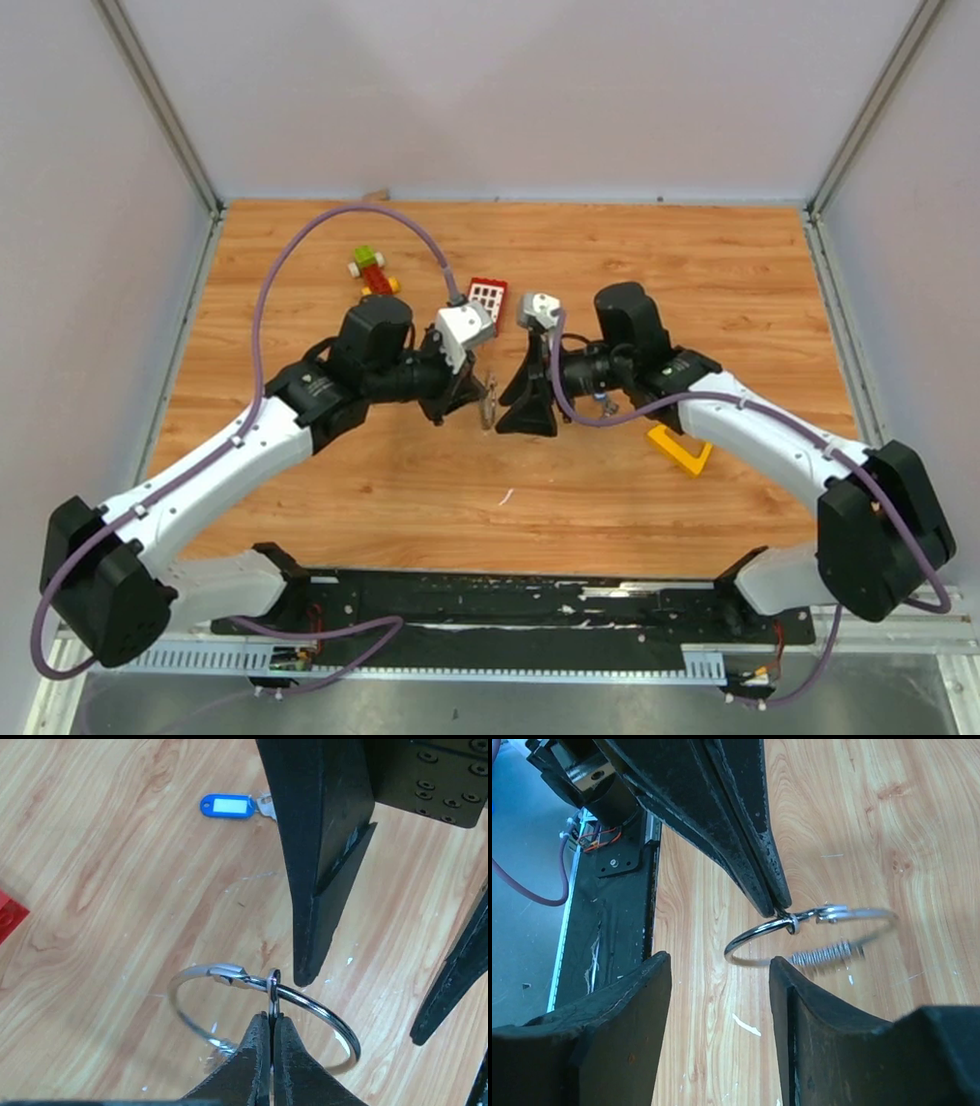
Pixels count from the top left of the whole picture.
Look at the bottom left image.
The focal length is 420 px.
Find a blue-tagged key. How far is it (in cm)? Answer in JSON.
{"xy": [230, 805], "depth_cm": 36.5}
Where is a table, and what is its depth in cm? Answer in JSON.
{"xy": [53, 1030], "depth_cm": 32.4}
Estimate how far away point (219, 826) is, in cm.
36.7
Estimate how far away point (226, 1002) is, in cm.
33.9
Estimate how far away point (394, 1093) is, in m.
0.337
